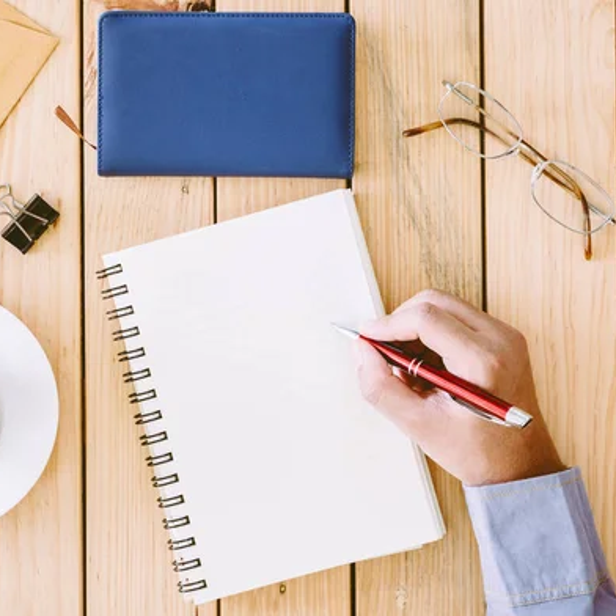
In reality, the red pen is 1.0 cm wide.
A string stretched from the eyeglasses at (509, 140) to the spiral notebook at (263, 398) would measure 22.4 cm.
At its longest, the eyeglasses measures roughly 13.1 cm.
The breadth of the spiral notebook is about 13.5 cm.
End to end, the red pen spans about 12.4 cm.
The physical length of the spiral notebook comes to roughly 22.1 cm.
